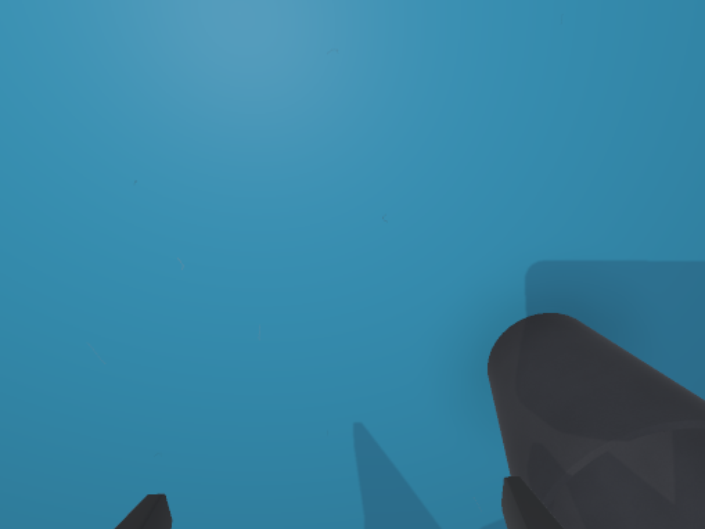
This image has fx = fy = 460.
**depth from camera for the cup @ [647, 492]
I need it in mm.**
Somewhere near 193 millimeters.

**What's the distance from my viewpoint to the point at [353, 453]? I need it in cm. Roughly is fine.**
Roughly 28 centimeters.

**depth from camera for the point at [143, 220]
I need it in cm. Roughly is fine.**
Roughly 24 centimeters from the viewpoint.

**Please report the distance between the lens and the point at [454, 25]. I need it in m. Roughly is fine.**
I'd estimate 0.21 meters.

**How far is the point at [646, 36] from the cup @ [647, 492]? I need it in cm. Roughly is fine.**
The distance is about 21 centimeters.

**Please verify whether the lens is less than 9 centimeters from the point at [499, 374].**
no

